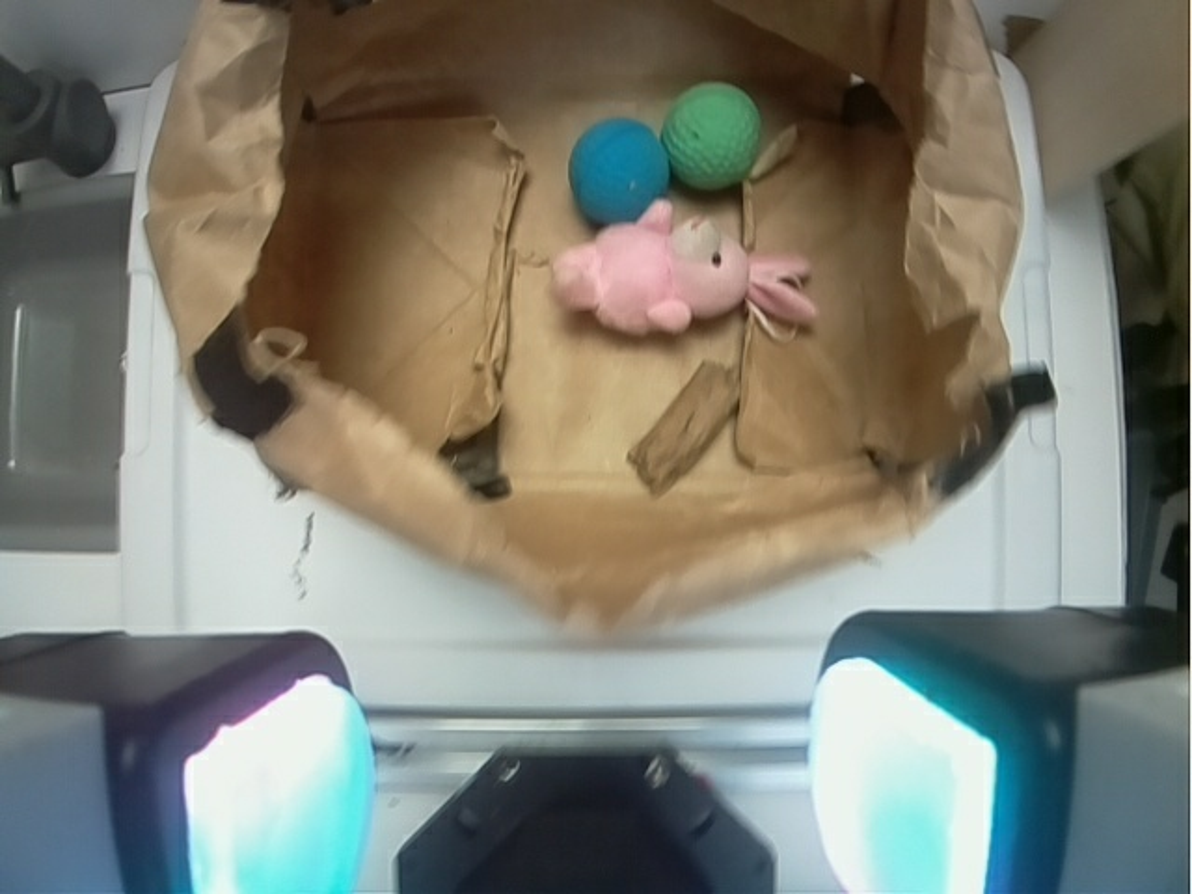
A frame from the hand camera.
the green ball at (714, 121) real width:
37 millimeters
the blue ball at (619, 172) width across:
39 millimeters
